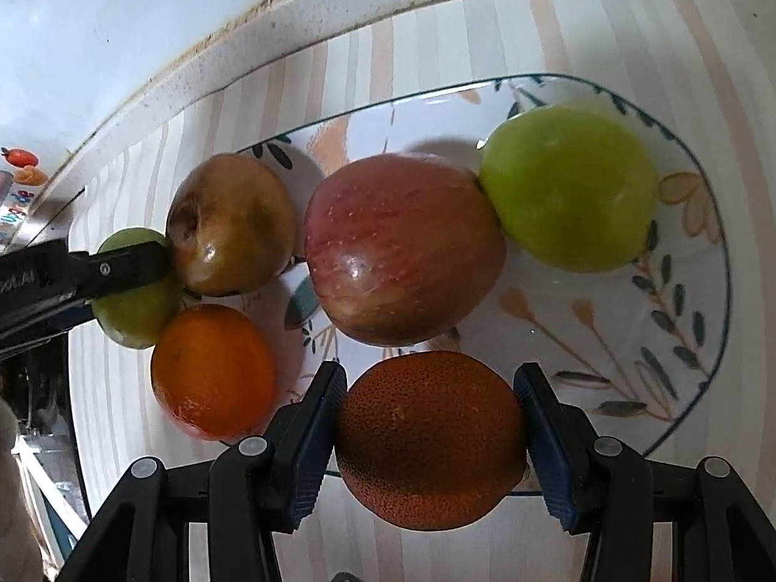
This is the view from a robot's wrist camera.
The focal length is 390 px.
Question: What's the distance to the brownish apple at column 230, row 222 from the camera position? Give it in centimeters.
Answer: 14.2

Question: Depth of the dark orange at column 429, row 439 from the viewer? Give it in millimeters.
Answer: 83

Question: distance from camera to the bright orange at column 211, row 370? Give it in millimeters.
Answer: 142

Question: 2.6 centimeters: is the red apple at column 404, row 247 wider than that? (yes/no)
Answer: Yes.

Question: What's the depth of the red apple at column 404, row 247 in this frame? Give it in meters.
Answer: 0.108

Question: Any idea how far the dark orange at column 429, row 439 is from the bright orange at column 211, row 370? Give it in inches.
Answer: 4.3

